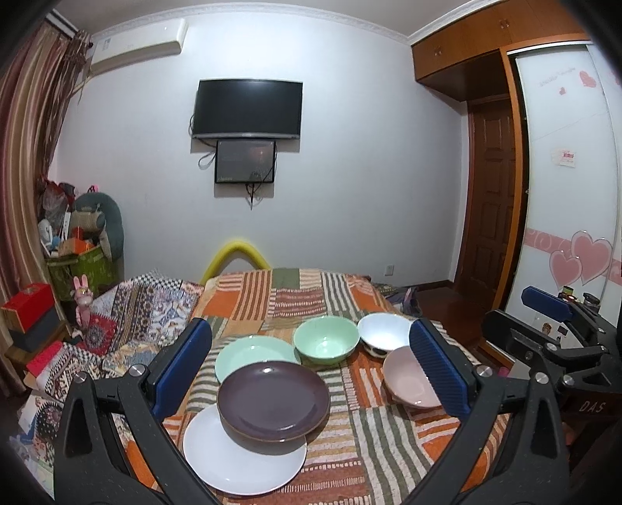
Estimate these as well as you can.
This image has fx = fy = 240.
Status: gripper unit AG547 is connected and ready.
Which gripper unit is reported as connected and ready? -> The gripper unit reported as connected and ready is AG547.
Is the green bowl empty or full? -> It is empty.
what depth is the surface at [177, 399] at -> about 67 millimetres
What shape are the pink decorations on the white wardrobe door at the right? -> The large pink decorations are heart-shaped.
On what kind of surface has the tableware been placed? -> The tableware rests on a multicoloured, patterned cloth covering.
